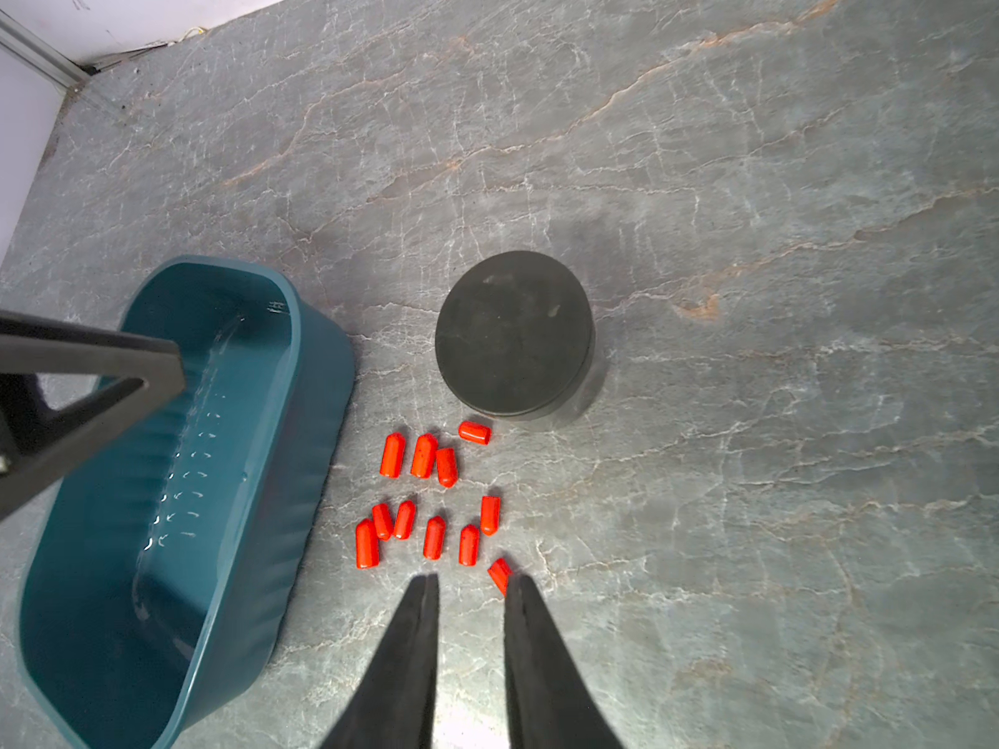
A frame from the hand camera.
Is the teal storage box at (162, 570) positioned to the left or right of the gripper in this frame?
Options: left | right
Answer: left
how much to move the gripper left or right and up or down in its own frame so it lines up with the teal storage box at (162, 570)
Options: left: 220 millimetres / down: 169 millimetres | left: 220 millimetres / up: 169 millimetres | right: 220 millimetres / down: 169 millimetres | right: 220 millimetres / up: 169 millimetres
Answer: left: 220 millimetres / down: 169 millimetres
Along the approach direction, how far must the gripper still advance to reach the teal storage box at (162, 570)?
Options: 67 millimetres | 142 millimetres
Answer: 142 millimetres
